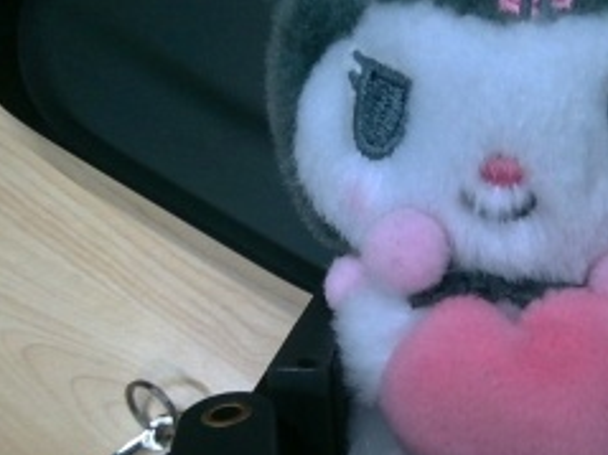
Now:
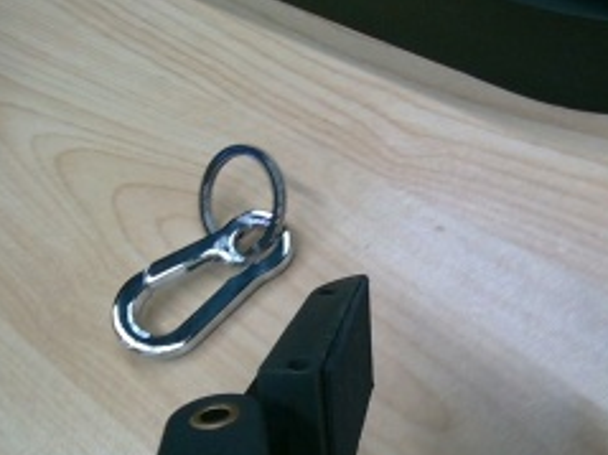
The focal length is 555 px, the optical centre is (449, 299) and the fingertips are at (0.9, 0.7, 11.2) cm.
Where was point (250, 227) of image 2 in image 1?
[162, 426]
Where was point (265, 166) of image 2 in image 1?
[154, 393]
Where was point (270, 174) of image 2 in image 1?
[160, 398]
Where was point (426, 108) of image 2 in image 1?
[264, 310]
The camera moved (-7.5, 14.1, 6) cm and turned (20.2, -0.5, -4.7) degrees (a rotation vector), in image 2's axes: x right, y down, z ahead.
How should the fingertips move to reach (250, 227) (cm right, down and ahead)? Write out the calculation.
Match in image 1: (162, 426)
Lens distortion: small
With the camera's turn undone = (162, 426) rotated by (-20.2, 0.5, 4.7) degrees = (105, 629)
Parallax in y = 629 - 227 = 402 px
Pixels from centre = 629 - 299 = 330 px
Depth = (focal length * move down - pixels from centre * move ahead) / parallax = (555 * 14.1 - 330 * 6) / 402 = (7825.5 - 1980) / 402 = 5845.5 / 402 = 14.5 cm
Right of the camera = (x - centre x) * depth / focal length = (250 - 449) * 14.5 / 555 = -5.2 cm
Down from the camera = (y - centre y) * depth / focal length = (227 - 299) * 14.5 / 555 = -1.9 cm
Offset = (right, down, depth) - fingertips = (-5.2, -1.9, 14.5) - (0.9, 0.7, 11.2) = (-6.1, -2.6, 3.3) cm
Between the fingers? no
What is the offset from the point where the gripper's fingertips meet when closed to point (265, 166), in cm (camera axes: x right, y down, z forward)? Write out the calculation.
Match in image 1: (154, 393)
Lens distortion: small
With the camera's turn undone = (154, 393) rotated by (-20.2, 0.5, 4.7) degrees = (107, 586)
Parallax in y = 586 - 166 = 420 px
Pixels from centre = 586 - 299 = 287 px
Depth = (focal length * move down - pixels from centre * move ahead) / parallax = (555 * 14.1 - 287 * 6) / 420 = (7825.5 - 1722) / 420 = 6103.5 / 420 = 14.5 cm
Right of the camera = (x - centre x) * depth / focal length = (265 - 449) * 14.5 / 555 = -4.8 cm
Down from the camera = (y - centre y) * depth / focal length = (166 - 299) * 14.5 / 555 = -3.5 cm
Offset = (right, down, depth) - fingertips = (-4.8, -3.5, 14.5) - (0.9, 0.7, 11.2) = (-5.7, -4.2, 3.3) cm
Between the fingers? no
